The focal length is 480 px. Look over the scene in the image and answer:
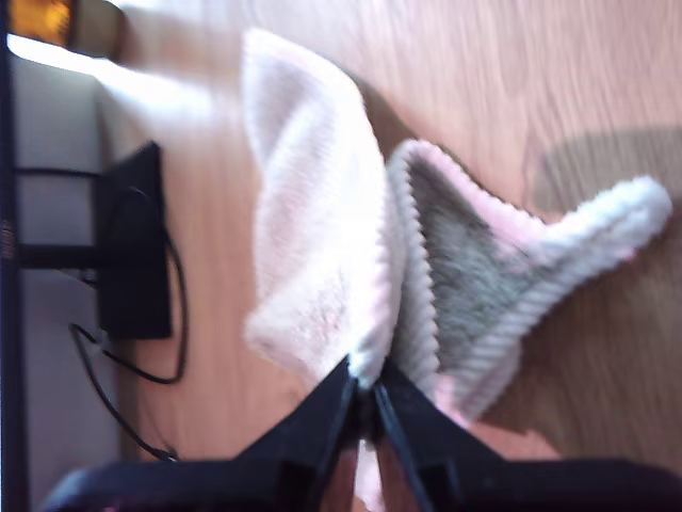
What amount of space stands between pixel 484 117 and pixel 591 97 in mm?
43

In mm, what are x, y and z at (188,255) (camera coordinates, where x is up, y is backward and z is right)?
(5, -408, -136)

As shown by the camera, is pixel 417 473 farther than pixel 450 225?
No

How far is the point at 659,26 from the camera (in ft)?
0.520

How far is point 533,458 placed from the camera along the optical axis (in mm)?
192

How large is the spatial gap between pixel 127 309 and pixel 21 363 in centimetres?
10.8

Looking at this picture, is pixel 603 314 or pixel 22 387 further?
pixel 22 387

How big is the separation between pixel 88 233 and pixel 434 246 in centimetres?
47.8

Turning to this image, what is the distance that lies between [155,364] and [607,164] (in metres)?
0.419

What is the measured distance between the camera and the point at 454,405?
19.0cm

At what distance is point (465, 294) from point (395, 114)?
0.100 metres

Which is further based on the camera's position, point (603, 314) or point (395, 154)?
point (395, 154)

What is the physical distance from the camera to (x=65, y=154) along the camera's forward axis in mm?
544

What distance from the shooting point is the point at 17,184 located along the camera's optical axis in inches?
15.78

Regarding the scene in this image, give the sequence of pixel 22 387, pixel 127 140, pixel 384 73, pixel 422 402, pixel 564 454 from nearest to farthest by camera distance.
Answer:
pixel 422 402
pixel 564 454
pixel 384 73
pixel 22 387
pixel 127 140

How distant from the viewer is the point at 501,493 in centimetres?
5.3

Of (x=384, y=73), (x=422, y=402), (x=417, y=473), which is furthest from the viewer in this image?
(x=384, y=73)

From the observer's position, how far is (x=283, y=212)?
0.270m

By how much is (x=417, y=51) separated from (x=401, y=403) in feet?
0.608

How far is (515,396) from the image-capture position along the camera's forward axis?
196 mm

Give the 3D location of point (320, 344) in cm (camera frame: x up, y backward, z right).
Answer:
(-3.8, -22.1, -1.3)

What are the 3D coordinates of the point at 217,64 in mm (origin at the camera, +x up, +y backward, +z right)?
(149, -367, -99)

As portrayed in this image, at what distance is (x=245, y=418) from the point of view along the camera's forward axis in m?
0.344
